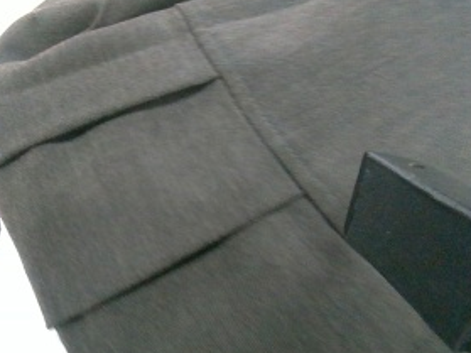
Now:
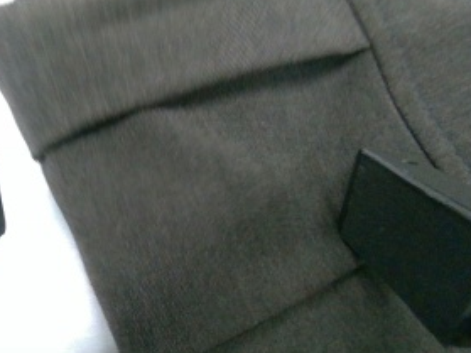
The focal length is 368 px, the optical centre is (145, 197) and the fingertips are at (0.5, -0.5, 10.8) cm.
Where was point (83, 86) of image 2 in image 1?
[10, 129]
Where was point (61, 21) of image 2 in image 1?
out of view
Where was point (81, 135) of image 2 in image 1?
[10, 162]
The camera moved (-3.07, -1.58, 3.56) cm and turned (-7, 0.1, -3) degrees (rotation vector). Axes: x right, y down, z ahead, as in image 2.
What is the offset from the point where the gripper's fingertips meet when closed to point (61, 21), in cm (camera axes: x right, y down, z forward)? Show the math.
Match in image 1: out of view, so can't triangulate
Depth ≈ 11.8 cm
Right of the camera = (x - centre x) × depth / focal length = (61 - 145) × 11.8 / 368 = -2.7 cm
Down from the camera = (y - centre y) × depth / focal length = (21 - 197) × 11.8 / 368 = -5.6 cm
From the fingertips = (right, down, depth) - fingertips = (-2.7, -5.6, 11.8) - (0.5, -0.5, 10.8) = (-3.2, -5.1, 1.0) cm
If I closed now, would that point be between the fingertips? no
